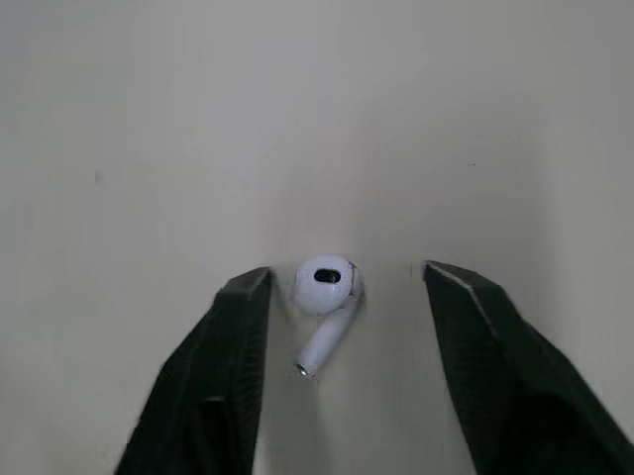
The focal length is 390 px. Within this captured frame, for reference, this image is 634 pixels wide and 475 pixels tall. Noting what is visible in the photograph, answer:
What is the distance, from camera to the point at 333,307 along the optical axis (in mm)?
95

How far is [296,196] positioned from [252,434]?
0.059 metres

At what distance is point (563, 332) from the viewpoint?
9.9 cm

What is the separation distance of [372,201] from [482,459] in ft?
0.207

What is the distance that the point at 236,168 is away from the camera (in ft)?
0.355

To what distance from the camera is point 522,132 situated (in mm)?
103

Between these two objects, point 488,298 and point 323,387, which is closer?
point 488,298

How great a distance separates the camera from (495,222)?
0.102 metres

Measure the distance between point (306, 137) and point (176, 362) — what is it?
0.067 metres

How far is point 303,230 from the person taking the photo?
0.106 meters

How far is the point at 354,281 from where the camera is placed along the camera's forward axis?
0.322ft

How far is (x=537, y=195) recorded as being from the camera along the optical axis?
10.2 cm

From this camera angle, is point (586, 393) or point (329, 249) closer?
point (586, 393)

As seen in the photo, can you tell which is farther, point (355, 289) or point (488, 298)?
point (355, 289)

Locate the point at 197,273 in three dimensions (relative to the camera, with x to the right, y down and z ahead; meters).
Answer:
(-0.034, 0.010, 0.107)

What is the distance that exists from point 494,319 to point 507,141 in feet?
0.187

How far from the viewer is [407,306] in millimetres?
101

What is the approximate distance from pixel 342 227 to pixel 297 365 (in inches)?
1.50

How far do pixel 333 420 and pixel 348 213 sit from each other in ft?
0.179

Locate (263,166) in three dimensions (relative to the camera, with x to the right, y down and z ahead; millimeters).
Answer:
(-16, -20, 107)

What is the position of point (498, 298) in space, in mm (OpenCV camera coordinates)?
(33, 11, 72)
